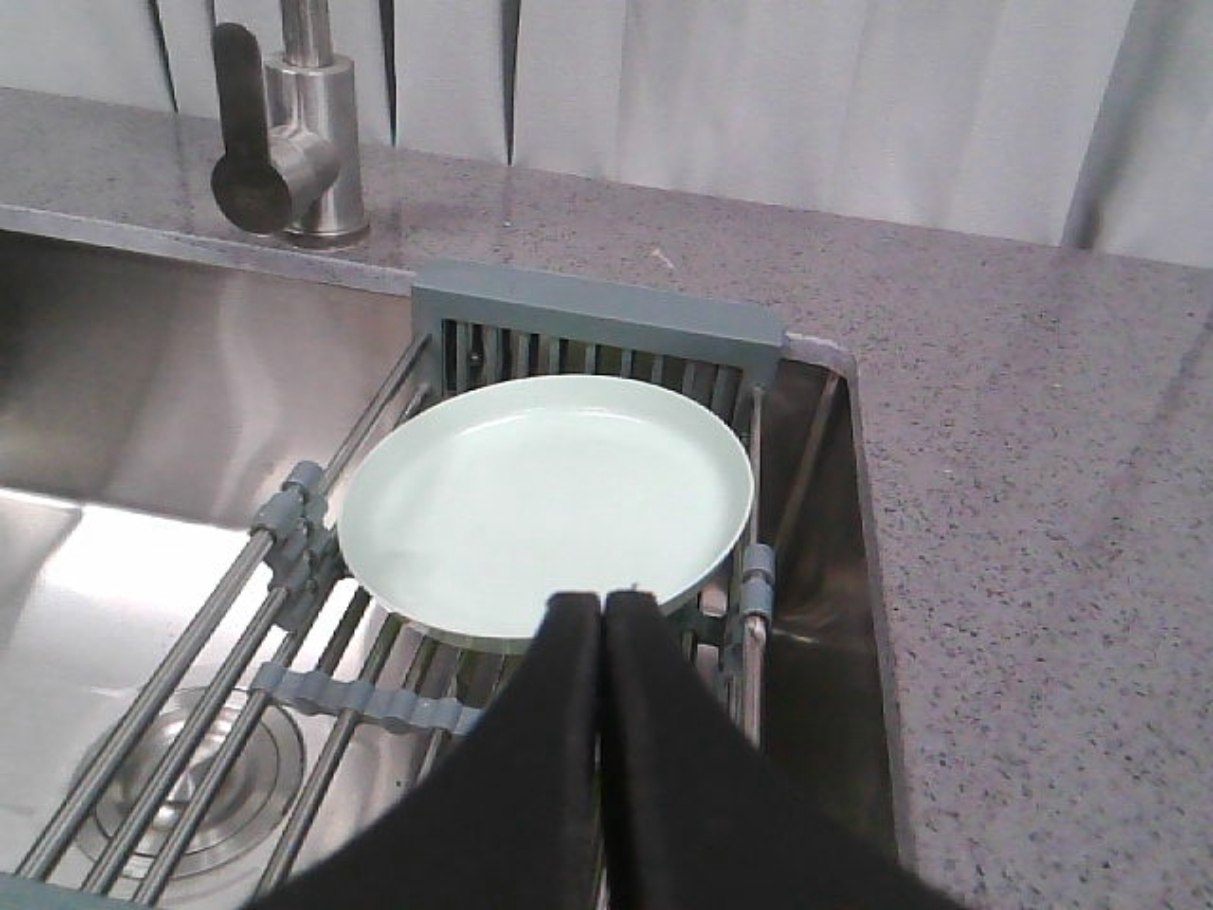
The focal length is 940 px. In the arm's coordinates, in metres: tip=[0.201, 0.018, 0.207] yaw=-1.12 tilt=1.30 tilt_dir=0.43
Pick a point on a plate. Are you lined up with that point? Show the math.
Plate: at (546, 499)
Spot straight below the gripper: below the image
Error right in the image ≈ -0.007 m
Error up in the image ≈ 0.252 m
Image right, in the arm's axes = (cos(yaw), sin(yaw)) = (cos(-1.12), sin(-1.12)) = (0.436, -0.900)
Image up, in the arm's axes = (-sin(yaw), cos(yaw)) = (0.900, 0.436)
Move = error right × image right + error up × image up = -0.007 × (0.436, -0.900) + 0.252 × (0.900, 0.436) = (0.224, 0.116) m
Goal = tip + move = (0.201, 0.018) + (0.224, 0.116) = (0.425, 0.134) m
Length of the move = √(0.224² + 0.116²) = 0.252 m
Lined up (within 0.02 m)? 0.252 ≥ 0.02, so no
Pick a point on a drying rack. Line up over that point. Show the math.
Drying rack: at (569, 327)
Spot straight below the gripper: below the image
Error right in the image ≈ -0.002 m
Error up in the image ≈ 0.340 m
Image right, in the arm's axes = (cos(yaw), sin(yaw)) = (cos(-1.12), sin(-1.12)) = (0.436, -0.900)
Image up, in the arm's axes = (-sin(yaw), cos(yaw)) = (0.900, 0.436)
Move = error right × image right + error up × image up = -0.002 × (0.436, -0.900) + 0.340 × (0.900, 0.436) = (0.305, 0.150) m
Goal = tip + move = (0.201, 0.018) + (0.305, 0.150) = (0.506, 0.168) m
Length of the move = √(0.305² + 0.150²) = 0.340 m
Lined up before moving (within 0.02 m)? 0.340 ≥ 0.02, so no
